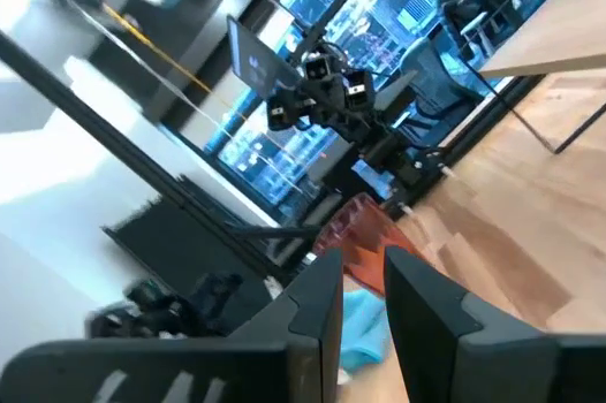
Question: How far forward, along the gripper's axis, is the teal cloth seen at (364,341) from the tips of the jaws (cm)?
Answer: 28.6

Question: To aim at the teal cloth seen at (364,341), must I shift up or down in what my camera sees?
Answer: down

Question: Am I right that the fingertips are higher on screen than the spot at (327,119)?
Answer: no

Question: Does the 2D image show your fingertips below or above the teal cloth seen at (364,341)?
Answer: above

